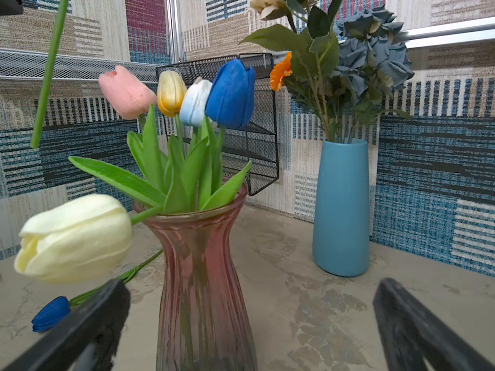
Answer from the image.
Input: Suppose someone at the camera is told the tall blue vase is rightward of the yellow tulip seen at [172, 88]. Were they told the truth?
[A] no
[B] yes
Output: [B]
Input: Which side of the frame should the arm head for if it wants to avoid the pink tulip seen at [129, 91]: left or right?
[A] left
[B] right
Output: [B]
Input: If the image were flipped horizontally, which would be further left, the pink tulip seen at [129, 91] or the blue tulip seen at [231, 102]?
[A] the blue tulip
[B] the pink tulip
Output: [A]
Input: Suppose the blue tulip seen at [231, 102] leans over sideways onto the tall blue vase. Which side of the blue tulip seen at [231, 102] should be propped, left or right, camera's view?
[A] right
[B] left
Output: [A]
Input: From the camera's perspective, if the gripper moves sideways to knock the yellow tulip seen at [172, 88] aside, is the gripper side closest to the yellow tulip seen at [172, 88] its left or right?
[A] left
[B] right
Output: [A]
